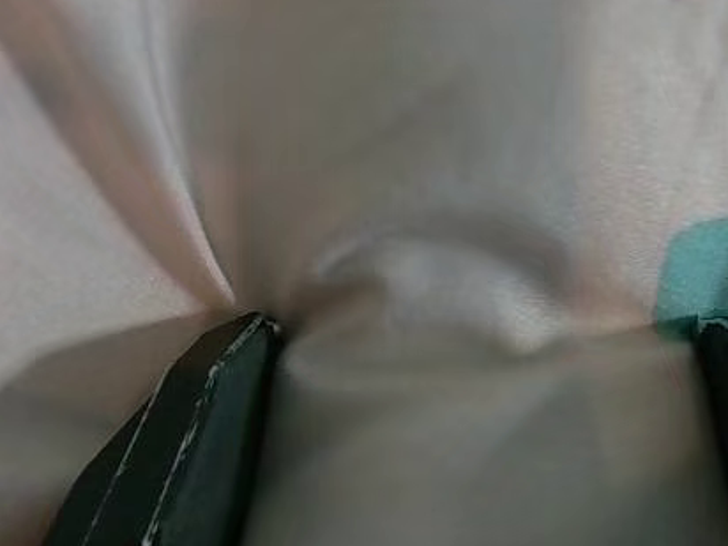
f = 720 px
please estimate depth for the point at [334, 306]
[a] 0.6 inches
[b] 3.9 inches
[c] 1.1 inches
[d] 2.1 inches
b
Not the pixel distance, the real one: how far is the point at [267, 62] from the point at [416, 518]?
[a] 0.8 inches
[b] 1.2 inches
[c] 1.7 inches
[d] 2.5 inches
d
Depth reading at the point at [663, 216]?
[a] 7.9 inches
[b] 1.9 inches
[c] 16.0 inches
[d] 3.9 inches
d
depth from camera for the point at [442, 283]
[a] 3.8 inches
[b] 6.9 inches
a
Kindly provide the distance between the point at [663, 216] and the point at [255, 214].
[a] 2.3 inches
[b] 1.6 inches
[c] 0.8 inches
[d] 1.1 inches
a
What depth does the camera see the point at [255, 214] at?
[a] 4.0 inches
[b] 7.2 inches
[c] 12.7 inches
a
What depth would a depth sensor at the camera report for the point at [267, 62]?
[a] 7.4 inches
[b] 4.0 inches
b
How far from the point at [499, 453] is the point at [442, 283]?
[a] 3.0 inches
[b] 1.6 inches
[c] 0.9 inches
[d] 0.5 inches
c
